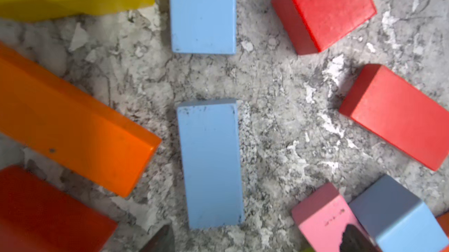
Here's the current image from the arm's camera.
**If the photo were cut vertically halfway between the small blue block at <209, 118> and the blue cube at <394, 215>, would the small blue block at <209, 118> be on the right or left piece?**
left

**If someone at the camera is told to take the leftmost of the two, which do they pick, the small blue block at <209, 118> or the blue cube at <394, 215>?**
the small blue block

